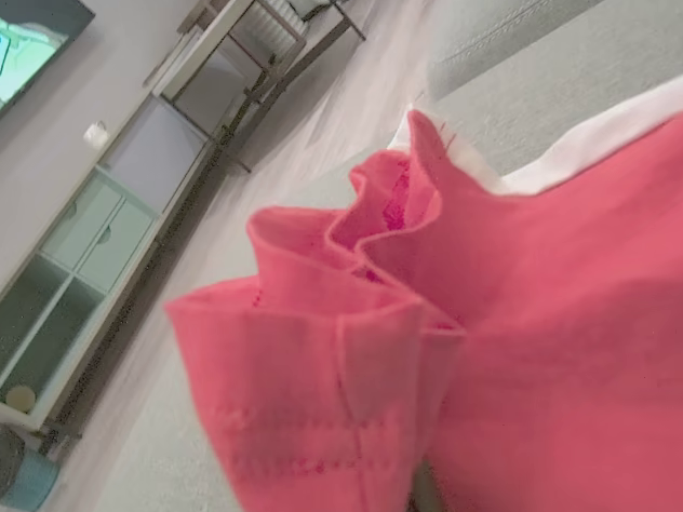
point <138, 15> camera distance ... 3.01 m.
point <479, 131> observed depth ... 0.31 m.
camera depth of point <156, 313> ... 2.14 m.
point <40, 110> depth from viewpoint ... 2.47 m.
